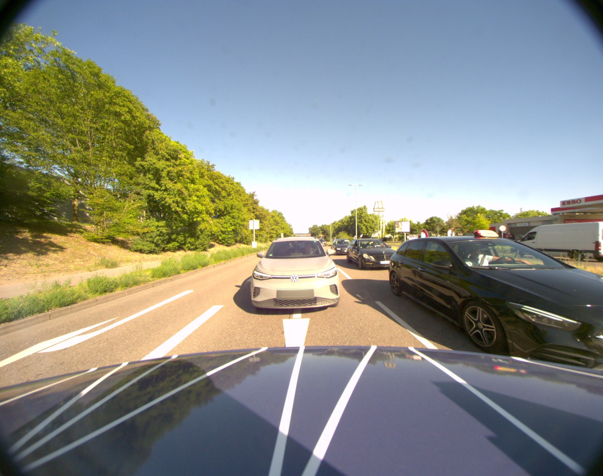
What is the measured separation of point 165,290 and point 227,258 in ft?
24.8

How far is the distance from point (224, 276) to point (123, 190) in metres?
13.3

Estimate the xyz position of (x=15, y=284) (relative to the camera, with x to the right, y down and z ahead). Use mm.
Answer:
(-9814, 1491, 7232)

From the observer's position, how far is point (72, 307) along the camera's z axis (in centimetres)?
518

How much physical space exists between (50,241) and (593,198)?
50.2 meters

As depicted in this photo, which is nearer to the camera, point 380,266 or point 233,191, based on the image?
point 380,266

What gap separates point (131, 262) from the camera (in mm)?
12303

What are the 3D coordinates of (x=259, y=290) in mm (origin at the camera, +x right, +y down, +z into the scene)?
(-817, 948, 4027)

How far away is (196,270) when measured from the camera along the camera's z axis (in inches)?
434

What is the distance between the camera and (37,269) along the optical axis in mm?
8537

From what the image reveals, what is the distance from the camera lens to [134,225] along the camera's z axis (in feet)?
45.9

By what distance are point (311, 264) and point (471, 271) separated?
325cm

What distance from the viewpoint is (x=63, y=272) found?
8.99 m

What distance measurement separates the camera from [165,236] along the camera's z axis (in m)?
14.7

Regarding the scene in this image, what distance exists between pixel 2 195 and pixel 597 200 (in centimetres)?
5122

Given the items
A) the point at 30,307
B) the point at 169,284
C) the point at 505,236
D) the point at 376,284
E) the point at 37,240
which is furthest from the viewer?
the point at 505,236

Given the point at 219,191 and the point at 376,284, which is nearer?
the point at 376,284

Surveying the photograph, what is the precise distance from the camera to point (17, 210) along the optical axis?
32.8 feet

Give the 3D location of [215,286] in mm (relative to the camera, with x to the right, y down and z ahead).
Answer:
(-3273, 1749, 7969)

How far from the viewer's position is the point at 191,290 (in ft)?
24.4

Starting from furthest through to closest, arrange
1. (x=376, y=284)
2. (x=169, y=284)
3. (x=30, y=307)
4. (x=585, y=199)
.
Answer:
(x=585, y=199) > (x=169, y=284) > (x=376, y=284) > (x=30, y=307)

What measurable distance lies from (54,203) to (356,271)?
1717 centimetres

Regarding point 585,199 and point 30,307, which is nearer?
point 30,307
